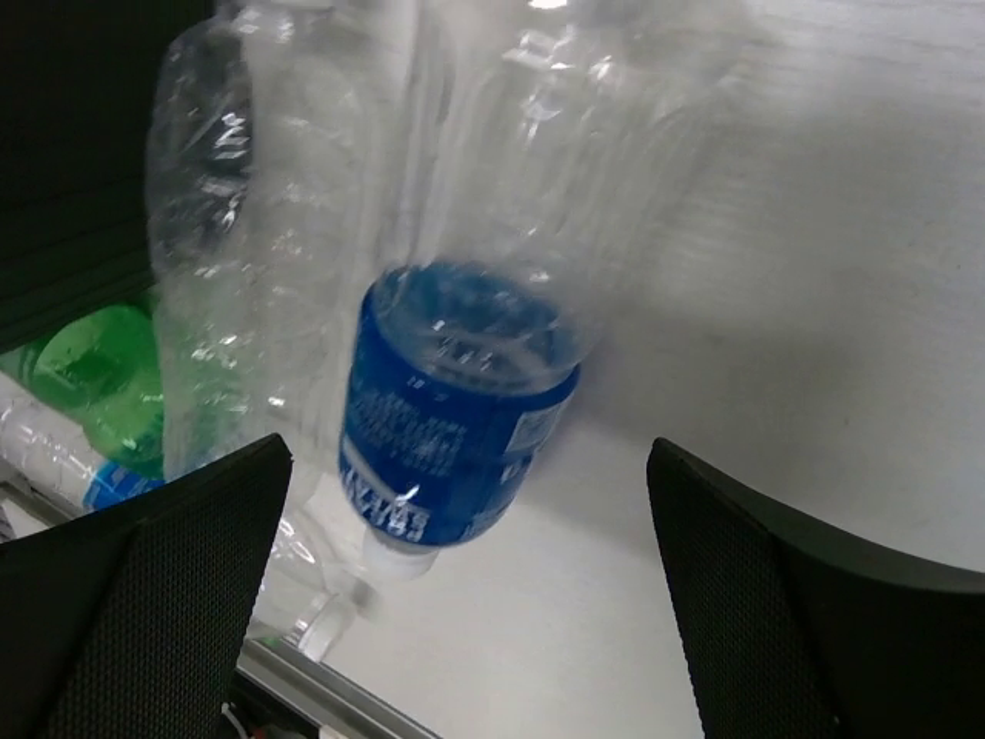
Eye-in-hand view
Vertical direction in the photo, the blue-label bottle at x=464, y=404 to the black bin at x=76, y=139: up.
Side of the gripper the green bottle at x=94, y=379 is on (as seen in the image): left
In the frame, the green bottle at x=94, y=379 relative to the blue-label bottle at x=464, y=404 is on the left.
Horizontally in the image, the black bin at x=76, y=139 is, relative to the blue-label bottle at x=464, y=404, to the left.
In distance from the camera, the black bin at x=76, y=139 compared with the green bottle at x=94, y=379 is closer.
